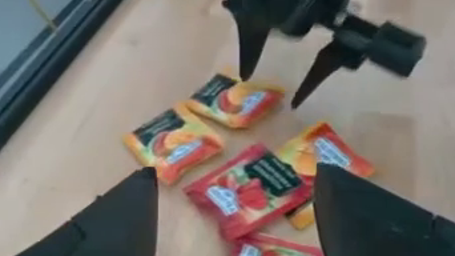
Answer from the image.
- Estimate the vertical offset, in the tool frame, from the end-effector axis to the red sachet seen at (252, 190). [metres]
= 0.112 down
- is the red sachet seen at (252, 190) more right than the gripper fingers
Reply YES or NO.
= YES
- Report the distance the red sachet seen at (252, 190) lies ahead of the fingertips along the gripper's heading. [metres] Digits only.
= 0.177
